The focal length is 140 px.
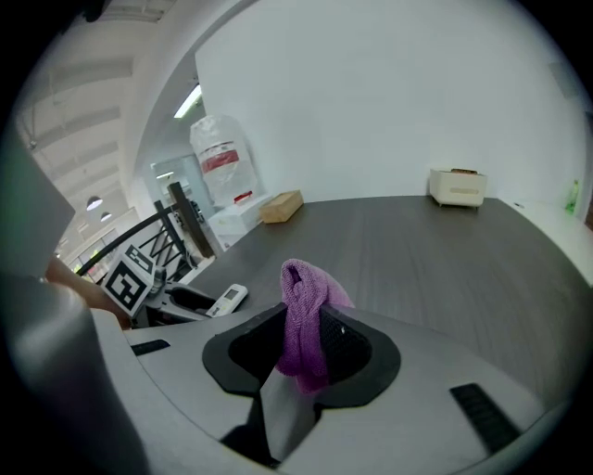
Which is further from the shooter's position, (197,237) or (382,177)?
(197,237)

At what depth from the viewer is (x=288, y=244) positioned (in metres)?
0.424

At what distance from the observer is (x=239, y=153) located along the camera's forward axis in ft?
1.932

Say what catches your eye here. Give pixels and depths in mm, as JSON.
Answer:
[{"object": "cloth", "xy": [305, 312], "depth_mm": 98}]

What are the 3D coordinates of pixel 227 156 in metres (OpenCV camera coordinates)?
(-0.340, -0.359, 0.546)

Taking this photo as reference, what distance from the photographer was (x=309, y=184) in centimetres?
69.8

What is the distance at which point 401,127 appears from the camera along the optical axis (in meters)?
0.411

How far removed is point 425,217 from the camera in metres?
0.361

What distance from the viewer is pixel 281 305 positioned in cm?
9.9

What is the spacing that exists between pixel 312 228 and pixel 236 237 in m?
0.405

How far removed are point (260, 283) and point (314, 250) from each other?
15.7 centimetres

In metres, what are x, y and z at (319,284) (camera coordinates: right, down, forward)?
(0.014, 0.039, 0.106)

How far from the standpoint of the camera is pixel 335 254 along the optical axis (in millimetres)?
329

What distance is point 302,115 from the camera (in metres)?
0.530

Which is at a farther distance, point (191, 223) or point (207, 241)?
point (207, 241)

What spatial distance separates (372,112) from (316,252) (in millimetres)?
605

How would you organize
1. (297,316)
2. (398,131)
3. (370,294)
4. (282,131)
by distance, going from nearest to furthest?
(297,316) < (370,294) < (398,131) < (282,131)

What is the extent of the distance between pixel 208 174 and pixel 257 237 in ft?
1.319
